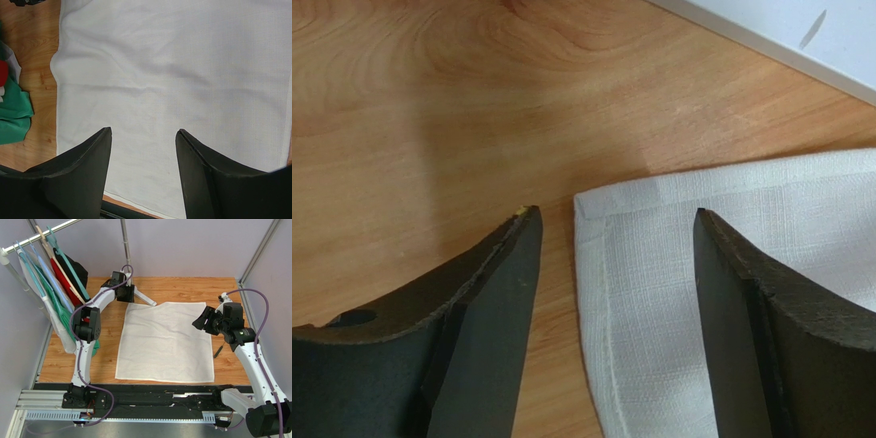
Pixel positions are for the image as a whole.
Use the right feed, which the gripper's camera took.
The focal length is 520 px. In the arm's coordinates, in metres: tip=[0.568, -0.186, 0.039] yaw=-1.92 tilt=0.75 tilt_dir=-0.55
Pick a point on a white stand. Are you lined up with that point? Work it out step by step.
White stand: pixel (834, 18)
Where the gripper would land if lowered vertically: (606, 206)
Offset right in the picture ≈ 0.064 m
Offset up in the picture ≈ 0.059 m
Picture right, in the arm's axes = (cos(yaw), sin(yaw)) = (cos(-1.92), sin(-1.92)) = (-0.342, -0.940)
Picture up, in the arm's axes = (-sin(yaw), cos(yaw)) = (0.940, -0.342)
Move = offset right × picture right + offset up × picture up = 0.064 × (-0.342, -0.940) + 0.059 × (0.940, -0.342) = (0.034, -0.080) m
Goal = tip + move = (0.568, -0.186) + (0.034, -0.080) = (0.602, -0.266) m
Length of the move = √(0.034² + (-0.080)²) = 0.087 m
Lined up (within 0.02 m)? 0.087 ≥ 0.02, so no
